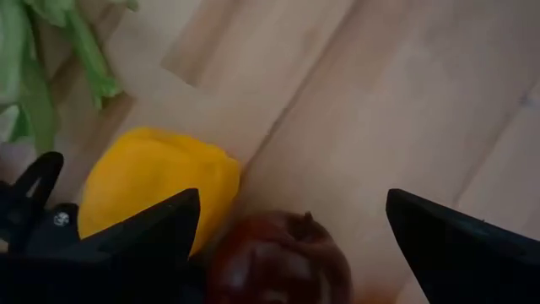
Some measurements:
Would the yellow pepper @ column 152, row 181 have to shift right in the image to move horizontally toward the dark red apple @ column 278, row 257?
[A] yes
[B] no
[A]
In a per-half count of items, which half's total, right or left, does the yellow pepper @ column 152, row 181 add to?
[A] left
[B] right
[A]
